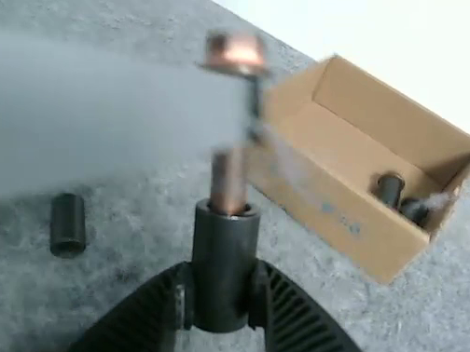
How do I get the dark sleeve at (x=224, y=253) to the location of the copper bolt at (x=229, y=180)? Answer in camera directions: left/right, up/down, forward/back. A rough figure will do.
right 0 cm, up 2 cm, back 0 cm
Is the loose sleeve at (x=67, y=224) found to the left or right of the copper bolt in this wrist-cam image?
A: right
B: left
B: left
Which is it for the loose sleeve at (x=67, y=224) to reach the copper bolt: farther from the camera, or closer to it?
A: farther
B: closer
B: closer
